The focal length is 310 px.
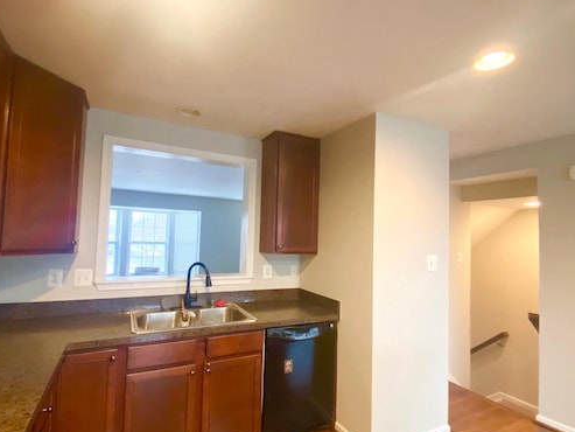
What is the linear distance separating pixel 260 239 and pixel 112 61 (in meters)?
1.65

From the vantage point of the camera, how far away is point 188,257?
6960mm

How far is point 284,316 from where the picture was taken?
2.18 meters

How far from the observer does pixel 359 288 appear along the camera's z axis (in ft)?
7.13

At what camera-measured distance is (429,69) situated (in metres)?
1.62

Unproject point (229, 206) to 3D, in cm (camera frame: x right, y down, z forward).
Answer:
(-144, -23, 733)

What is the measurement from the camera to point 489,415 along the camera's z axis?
262cm

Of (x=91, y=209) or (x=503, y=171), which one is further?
(x=503, y=171)

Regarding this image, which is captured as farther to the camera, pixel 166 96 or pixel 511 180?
pixel 511 180

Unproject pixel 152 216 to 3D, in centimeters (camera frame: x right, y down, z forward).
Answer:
(-302, 2, 657)

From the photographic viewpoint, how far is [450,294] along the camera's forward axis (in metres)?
3.61

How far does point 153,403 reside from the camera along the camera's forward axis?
1.71m

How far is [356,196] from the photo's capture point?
227cm

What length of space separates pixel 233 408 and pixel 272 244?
117cm

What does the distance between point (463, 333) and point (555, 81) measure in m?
2.92

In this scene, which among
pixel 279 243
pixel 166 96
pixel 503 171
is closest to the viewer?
pixel 166 96

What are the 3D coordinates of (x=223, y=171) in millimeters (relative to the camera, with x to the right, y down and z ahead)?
(-971, -662, 4498)

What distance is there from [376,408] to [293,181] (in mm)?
1733

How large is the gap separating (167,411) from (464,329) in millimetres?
3402

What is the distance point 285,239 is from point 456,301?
240 cm

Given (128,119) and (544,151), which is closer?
(128,119)

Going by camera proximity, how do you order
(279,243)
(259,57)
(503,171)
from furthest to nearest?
(503,171), (279,243), (259,57)

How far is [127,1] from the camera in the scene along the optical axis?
3.80 feet
